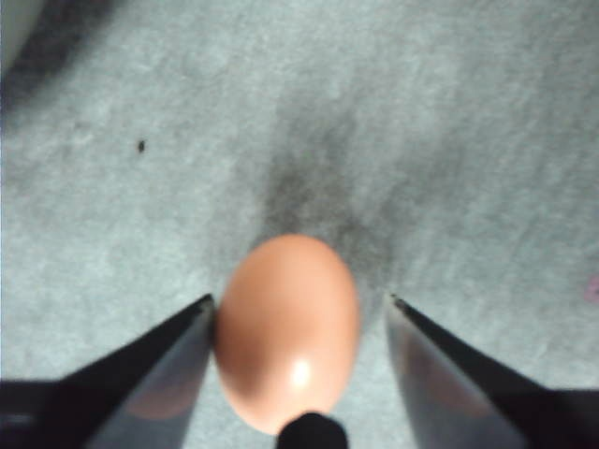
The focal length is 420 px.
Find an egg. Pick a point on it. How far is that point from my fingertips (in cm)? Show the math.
Where the fingertips would meet: at (306, 304), depth: about 13.4 cm
Egg: at (287, 329), depth: about 11.0 cm
Forward = object depth - fingertip depth = 11.0 - 13.4 = -2.4 cm
Right of the fingertips: about -0.5 cm
Down from the fingertips: about 0.2 cm
Total distance = sqrt(forward^2 + right^2 + down^2) = sqrt((-2.4)^2 + (-0.5)^2 + 0.2^2) = 2.5 cm
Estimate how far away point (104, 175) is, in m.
0.150
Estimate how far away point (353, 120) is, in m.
0.138
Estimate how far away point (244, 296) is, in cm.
11.4
